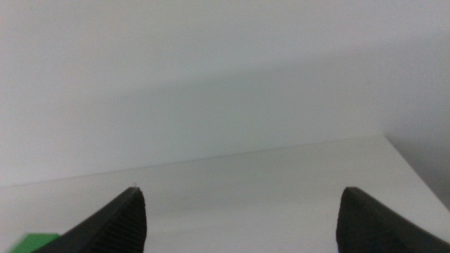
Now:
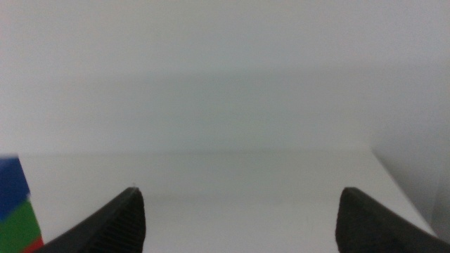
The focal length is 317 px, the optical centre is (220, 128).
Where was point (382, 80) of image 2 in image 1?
[386, 65]
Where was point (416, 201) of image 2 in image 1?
[436, 180]
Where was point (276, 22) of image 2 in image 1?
[272, 21]
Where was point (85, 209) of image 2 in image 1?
hidden
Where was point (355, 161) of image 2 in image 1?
[369, 149]
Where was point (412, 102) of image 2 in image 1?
[420, 83]
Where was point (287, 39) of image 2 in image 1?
[285, 37]
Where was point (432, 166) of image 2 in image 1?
[448, 144]
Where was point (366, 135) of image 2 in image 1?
[377, 121]
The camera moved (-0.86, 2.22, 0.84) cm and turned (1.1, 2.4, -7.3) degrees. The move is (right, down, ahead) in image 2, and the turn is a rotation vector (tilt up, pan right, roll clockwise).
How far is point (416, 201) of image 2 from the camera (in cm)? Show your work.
Same point in image 1: (436, 180)
Lens distortion: small
With the camera's turn undone = (436, 180) rotated by (-1.1, -2.4, 7.3) degrees = (409, 210)
Parallax in y = 210 - 201 = 9 px, too small to triangulate
Depth by eye ≈ 66.8 cm
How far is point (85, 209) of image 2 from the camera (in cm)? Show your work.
Same point in image 1: hidden, so can't triangulate
Depth by eye ≈ 50.5 cm
